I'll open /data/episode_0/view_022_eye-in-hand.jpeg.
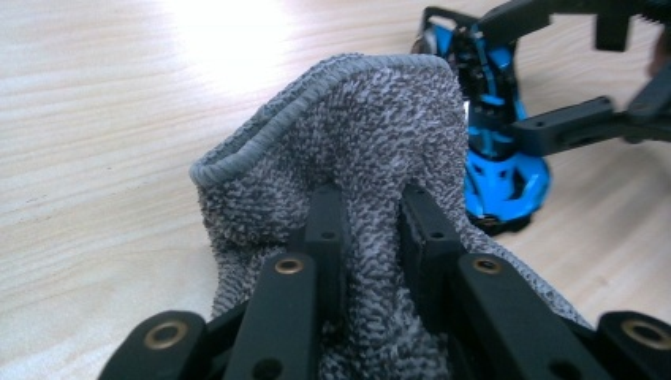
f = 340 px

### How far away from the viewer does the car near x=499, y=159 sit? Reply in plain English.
Looks like 17.4 cm.

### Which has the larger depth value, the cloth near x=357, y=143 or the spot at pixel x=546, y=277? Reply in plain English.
The farther one is the spot at pixel x=546, y=277.

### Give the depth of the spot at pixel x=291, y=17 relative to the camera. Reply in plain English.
Depth: 24.7 cm.

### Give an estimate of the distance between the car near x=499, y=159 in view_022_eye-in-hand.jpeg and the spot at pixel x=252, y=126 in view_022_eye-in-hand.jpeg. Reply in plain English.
Best guess: 13.3 cm.

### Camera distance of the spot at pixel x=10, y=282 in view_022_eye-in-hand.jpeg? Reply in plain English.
Around 12.5 cm.

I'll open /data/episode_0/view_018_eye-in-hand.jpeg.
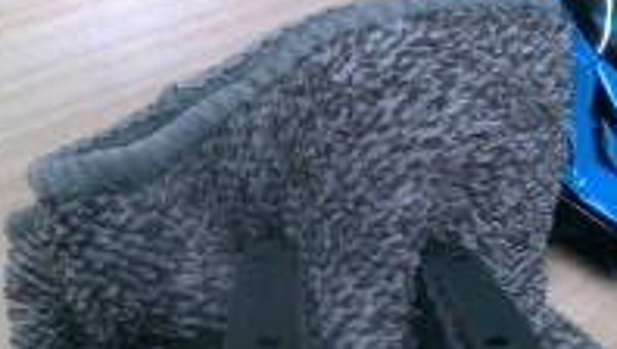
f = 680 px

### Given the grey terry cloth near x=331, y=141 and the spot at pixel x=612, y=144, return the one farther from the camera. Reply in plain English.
The spot at pixel x=612, y=144 sits farther back.

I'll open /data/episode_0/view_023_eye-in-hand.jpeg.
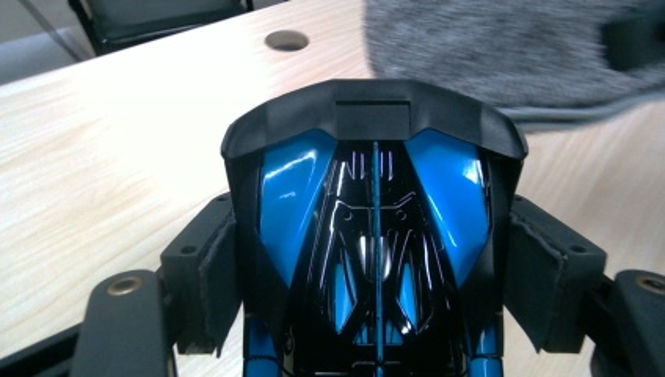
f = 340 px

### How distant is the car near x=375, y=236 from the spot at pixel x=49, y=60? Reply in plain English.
Approximately 149.1 cm.

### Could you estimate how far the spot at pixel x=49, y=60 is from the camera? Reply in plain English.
The camera is 112.8 cm from the spot at pixel x=49, y=60.

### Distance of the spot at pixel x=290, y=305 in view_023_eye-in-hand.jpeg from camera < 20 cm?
yes

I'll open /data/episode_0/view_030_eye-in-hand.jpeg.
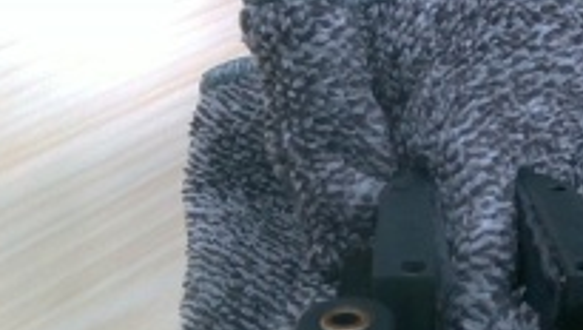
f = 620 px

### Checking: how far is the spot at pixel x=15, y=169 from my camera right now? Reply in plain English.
It's about 20.8 cm away.

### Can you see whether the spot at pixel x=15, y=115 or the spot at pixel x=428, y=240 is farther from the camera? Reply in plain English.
The spot at pixel x=15, y=115 sits farther back.

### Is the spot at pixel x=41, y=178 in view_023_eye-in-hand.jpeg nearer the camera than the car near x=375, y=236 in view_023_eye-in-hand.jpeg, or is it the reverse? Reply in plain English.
I'd say the car near x=375, y=236 in view_023_eye-in-hand.jpeg.

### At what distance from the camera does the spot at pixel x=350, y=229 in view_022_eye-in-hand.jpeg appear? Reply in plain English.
About 8.9 cm.

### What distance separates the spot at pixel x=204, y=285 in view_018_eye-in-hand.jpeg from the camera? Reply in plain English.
About 9.1 cm from the camera.

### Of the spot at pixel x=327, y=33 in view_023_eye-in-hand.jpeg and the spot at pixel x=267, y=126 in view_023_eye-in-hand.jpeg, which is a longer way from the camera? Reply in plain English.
The farther one is the spot at pixel x=327, y=33 in view_023_eye-in-hand.jpeg.

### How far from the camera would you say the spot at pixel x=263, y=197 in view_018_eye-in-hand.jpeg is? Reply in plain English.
Roughly 9.3 cm from the viewpoint.

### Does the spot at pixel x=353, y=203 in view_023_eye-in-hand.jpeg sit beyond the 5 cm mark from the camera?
yes

